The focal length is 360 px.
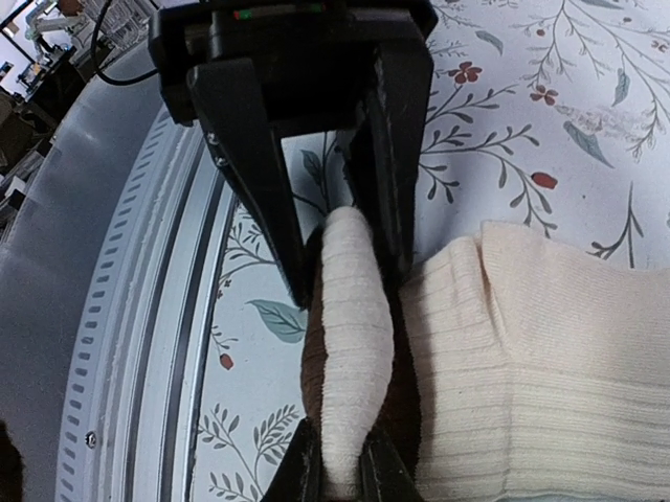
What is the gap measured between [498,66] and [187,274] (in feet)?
0.671

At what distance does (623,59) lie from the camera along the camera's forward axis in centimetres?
13.5

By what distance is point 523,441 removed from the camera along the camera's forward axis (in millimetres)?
87

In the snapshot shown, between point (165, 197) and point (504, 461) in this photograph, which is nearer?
point (504, 461)

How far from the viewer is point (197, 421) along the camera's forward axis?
138 millimetres

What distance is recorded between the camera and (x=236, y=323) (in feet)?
0.506

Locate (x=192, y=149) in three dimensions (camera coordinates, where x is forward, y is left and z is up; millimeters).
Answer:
(237, 105, 72)

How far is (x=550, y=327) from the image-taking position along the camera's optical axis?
9.7cm

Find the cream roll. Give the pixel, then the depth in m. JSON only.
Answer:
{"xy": [353, 335], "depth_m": 0.088}

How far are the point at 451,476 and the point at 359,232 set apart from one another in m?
0.081

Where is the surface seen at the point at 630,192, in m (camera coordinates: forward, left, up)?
(0.109, -0.119, 0.023)

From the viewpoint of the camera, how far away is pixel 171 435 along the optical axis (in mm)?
140

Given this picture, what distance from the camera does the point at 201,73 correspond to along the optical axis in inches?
3.38

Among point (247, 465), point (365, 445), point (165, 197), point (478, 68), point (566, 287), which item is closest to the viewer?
point (365, 445)

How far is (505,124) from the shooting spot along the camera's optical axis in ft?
0.482

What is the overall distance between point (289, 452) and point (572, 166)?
14.6 cm

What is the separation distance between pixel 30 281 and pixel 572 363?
1.436 feet

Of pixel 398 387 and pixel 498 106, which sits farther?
pixel 498 106
